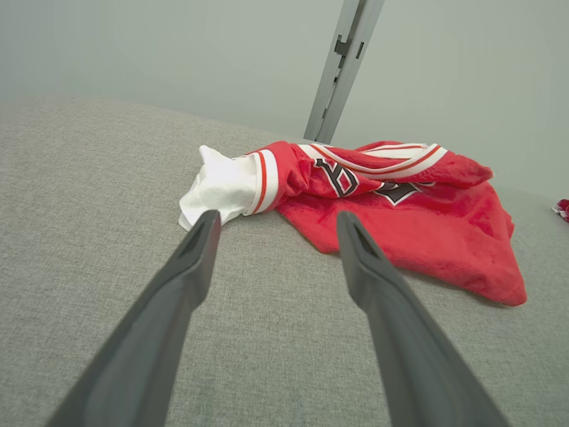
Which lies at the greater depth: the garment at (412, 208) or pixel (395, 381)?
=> The garment at (412, 208)
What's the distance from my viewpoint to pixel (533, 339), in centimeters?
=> 23.9 cm
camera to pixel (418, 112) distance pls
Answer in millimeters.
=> 748 mm
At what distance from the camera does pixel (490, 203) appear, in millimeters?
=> 320 mm
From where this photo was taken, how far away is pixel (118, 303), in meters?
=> 0.175 m
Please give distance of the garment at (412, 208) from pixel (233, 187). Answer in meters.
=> 0.185 m
